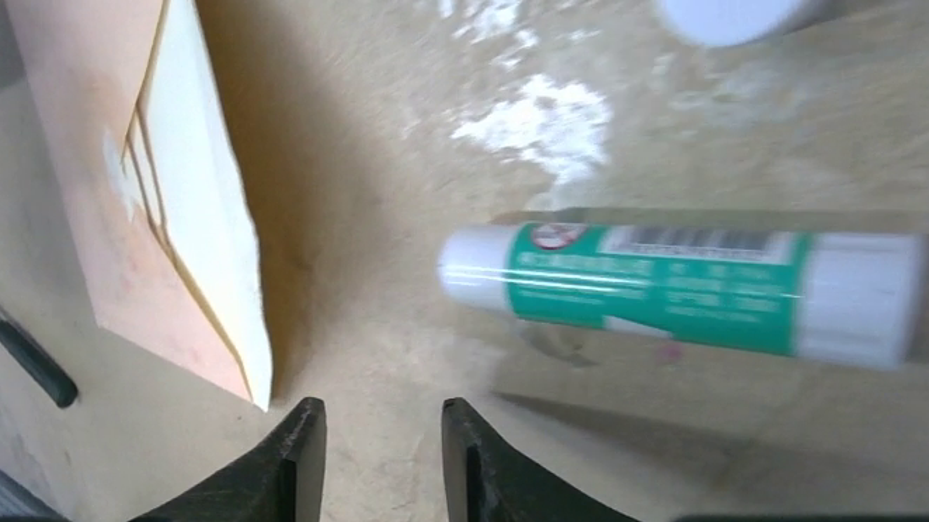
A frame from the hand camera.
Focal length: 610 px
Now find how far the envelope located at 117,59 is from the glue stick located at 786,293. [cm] About 20.3 cm, straight-line.
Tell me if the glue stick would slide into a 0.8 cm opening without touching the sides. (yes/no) No.
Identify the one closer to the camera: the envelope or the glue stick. The glue stick is the nearer one.
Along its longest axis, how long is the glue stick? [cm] About 7.7 cm, I think.
